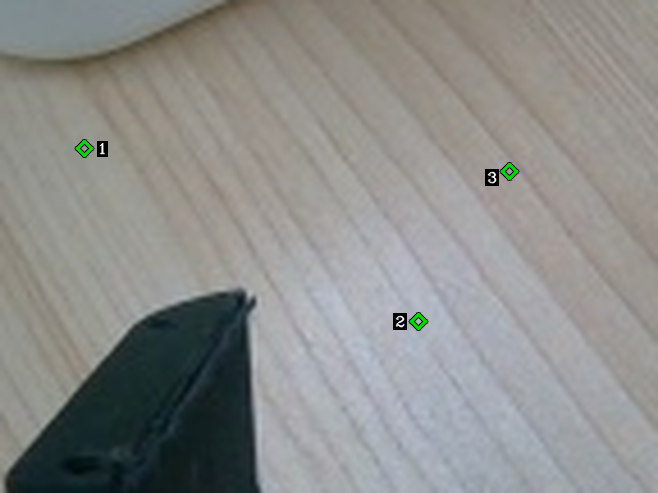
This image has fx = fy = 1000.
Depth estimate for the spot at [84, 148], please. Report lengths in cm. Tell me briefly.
Estimated at 20.8 centimetres.

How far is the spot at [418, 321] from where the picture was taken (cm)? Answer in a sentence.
It's 18.2 centimetres away.

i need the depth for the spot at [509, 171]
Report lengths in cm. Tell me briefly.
19.8 centimetres or so.

